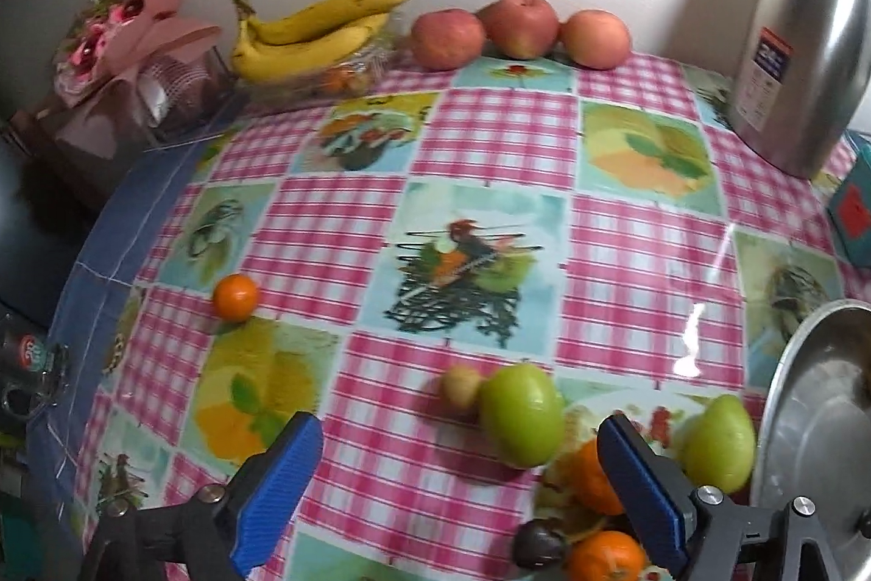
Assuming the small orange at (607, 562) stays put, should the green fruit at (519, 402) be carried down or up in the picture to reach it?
down

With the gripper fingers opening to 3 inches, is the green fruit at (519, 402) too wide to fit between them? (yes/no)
no

